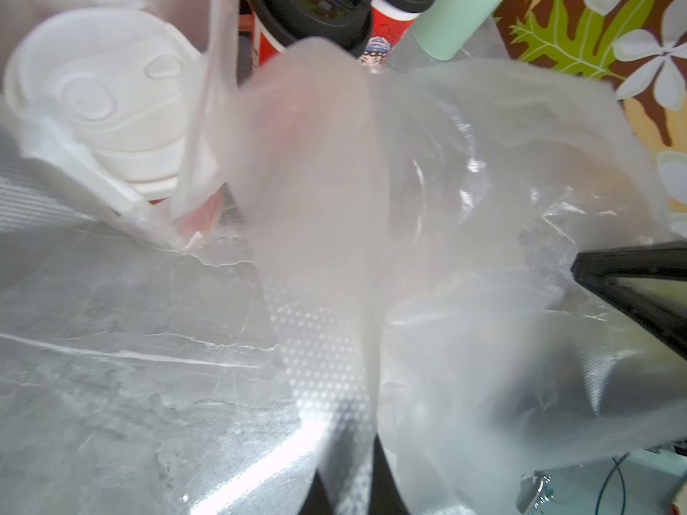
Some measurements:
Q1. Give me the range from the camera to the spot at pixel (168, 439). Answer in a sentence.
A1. That's 26.3 centimetres.

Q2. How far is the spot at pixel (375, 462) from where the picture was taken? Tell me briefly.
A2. Roughly 6.8 centimetres.

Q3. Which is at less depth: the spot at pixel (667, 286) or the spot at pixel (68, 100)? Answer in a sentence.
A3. The spot at pixel (68, 100) is in front.

